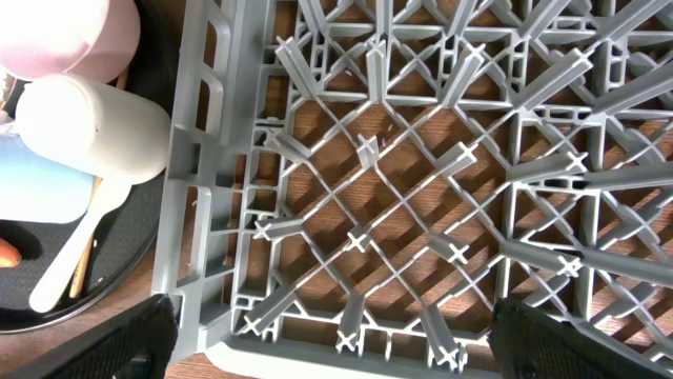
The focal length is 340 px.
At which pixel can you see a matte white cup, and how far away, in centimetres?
<89, 131>, 21.8 centimetres
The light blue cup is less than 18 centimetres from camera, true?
no
